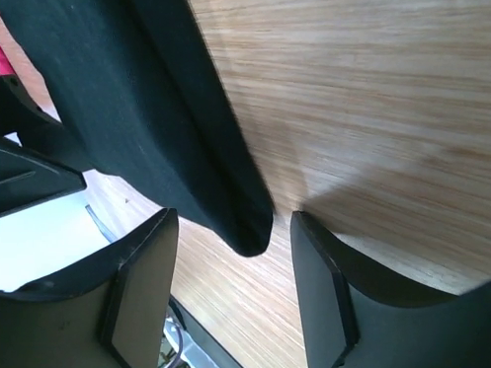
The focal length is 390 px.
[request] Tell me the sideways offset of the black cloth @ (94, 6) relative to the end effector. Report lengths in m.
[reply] Left: 0.05m
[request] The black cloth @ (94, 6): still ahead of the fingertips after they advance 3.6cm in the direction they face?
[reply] Yes
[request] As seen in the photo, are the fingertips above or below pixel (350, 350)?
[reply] Above
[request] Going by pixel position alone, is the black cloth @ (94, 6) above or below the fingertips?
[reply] Above
